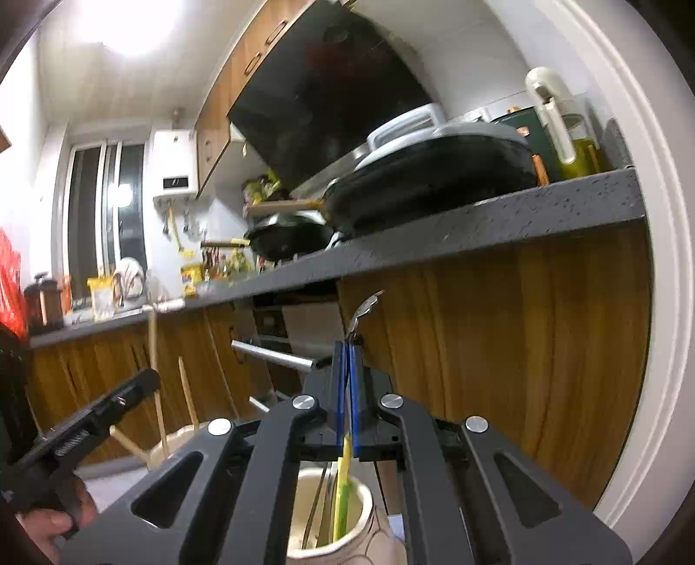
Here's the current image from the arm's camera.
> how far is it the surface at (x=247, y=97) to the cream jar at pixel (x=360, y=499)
54.3 inches
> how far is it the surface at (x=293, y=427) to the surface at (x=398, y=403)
1.3 inches
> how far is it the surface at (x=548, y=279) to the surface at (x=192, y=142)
86.2 inches
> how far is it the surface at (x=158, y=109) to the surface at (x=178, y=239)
45.5 inches
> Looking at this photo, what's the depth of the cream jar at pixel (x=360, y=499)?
5.0 inches
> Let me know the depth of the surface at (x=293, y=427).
2.7 inches
